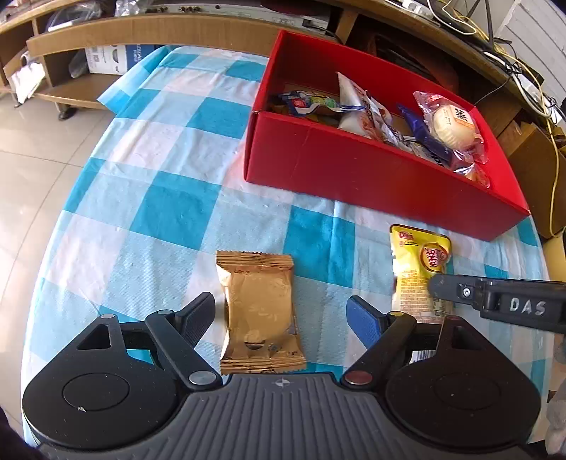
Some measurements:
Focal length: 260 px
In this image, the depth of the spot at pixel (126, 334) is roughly 8.2 cm.
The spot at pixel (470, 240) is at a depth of 23.2 cm.
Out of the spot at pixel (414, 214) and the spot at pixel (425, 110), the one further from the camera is the spot at pixel (425, 110).
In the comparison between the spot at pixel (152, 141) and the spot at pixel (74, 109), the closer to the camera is the spot at pixel (152, 141).
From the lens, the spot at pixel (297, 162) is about 17.7 cm away.
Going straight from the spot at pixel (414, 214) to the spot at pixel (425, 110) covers 15.3 cm.
